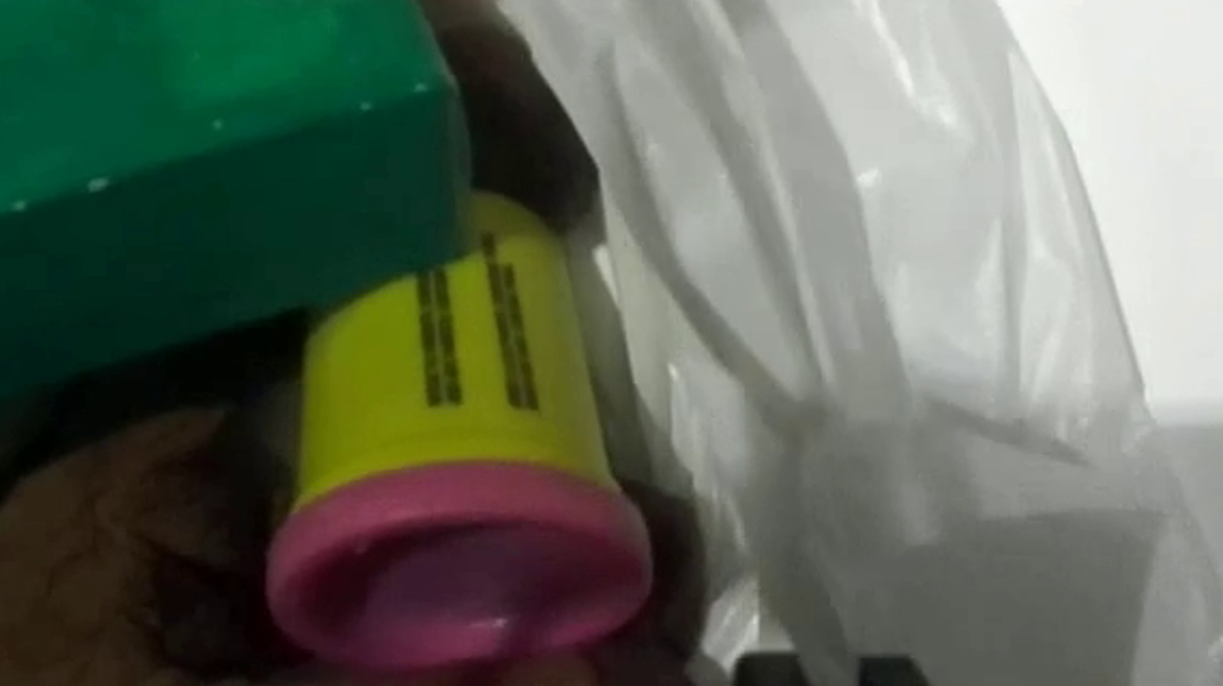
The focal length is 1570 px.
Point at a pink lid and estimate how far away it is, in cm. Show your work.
Location: (458, 562)
Opposite edges: (269, 586), (646, 539)
Apparent size = sqrt((646 - 269)^2 + (586 - 539)^2) = 380 px
Actual size: about 4.9 cm
Depth = focal length * actual size / apparent size = 1570 * 4.9 / 380 = 20.2 cm
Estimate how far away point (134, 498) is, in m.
0.23
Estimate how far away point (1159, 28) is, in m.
0.21
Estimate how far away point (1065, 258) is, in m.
0.21
